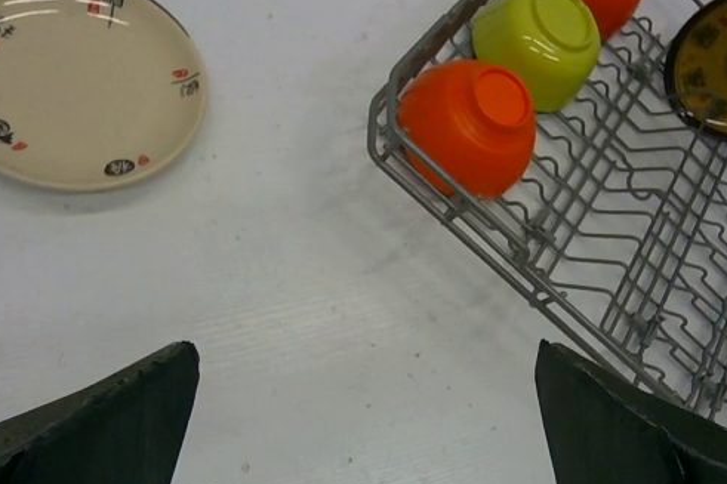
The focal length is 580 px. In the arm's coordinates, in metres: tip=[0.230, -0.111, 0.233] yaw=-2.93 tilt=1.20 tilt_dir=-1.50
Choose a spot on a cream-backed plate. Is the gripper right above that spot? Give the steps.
Cream-backed plate: pixel (59, 74)
Going straight down, the gripper lands at: (241, 435)
Offset right in the image ≈ -0.131 m
Offset up in the image ≈ 0.212 m
Image right, in the arm's axes = (cos(yaw), sin(yaw)) = (cos(-2.93), sin(-2.93)) = (-0.978, -0.210)
Image up, in the arm's axes = (-sin(yaw), cos(yaw)) = (0.210, -0.978)
Move = offset right · image right + offset up · image up = -0.131 · (-0.978, -0.210) + 0.212 · (0.210, -0.978) = (0.173, -0.180) m
Target = tip + move = (0.230, -0.111) + (0.173, -0.180) = (0.403, -0.291) m
Length of the move = √(0.173² + (-0.180)²) = 0.250 m
Lined up (within 0.02 m)? 0.250 ≥ 0.02, so no
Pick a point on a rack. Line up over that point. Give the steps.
Rack: pixel (638, 233)
Going straight down, the gripper lands at: (241, 435)
Offset right in the image ≈ 0.328 m
Offset up in the image ≈ 0.182 m
Image right, in the arm's axes = (cos(yaw), sin(yaw)) = (cos(-2.93), sin(-2.93)) = (-0.978, -0.210)
Image up, in the arm's axes = (-sin(yaw), cos(yaw)) = (0.210, -0.978)
Move = offset right · image right + offset up · image up = 0.328 · (-0.978, -0.210) + 0.182 · (0.210, -0.978) = (-0.283, -0.247) m
Target = tip + move = (0.230, -0.111) + (-0.283, -0.247) = (-0.053, -0.358) m
Length of the move = √((-0.283)² + (-0.247)²) = 0.376 m
Lined up before moving (within 0.02 m)? 0.376 ≥ 0.02, so no
